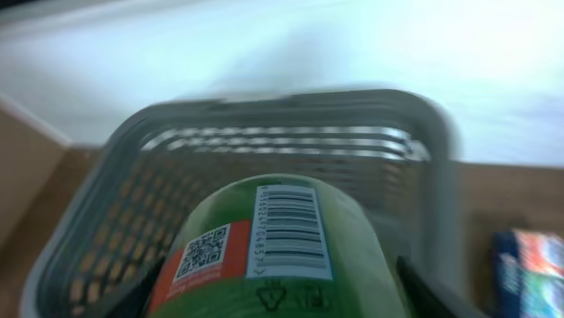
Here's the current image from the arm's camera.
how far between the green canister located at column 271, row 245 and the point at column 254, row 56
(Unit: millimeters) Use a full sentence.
The real-world distance between the green canister located at column 271, row 245 and the point at column 254, row 56 is approximately 429mm.
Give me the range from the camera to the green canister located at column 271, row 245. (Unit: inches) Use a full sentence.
Relative to the camera, the green canister located at column 271, row 245 sits at a depth of 2.7in.
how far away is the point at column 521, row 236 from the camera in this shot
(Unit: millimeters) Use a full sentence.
The distance between the lens and the point at column 521, row 236 is 399mm.
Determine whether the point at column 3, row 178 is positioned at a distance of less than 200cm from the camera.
Yes
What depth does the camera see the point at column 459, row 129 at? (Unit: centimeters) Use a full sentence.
The distance from the camera to the point at column 459, row 129 is 48.0cm.
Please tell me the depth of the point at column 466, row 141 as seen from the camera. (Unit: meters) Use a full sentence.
Seen from the camera, the point at column 466, row 141 lies at a depth of 0.497m.
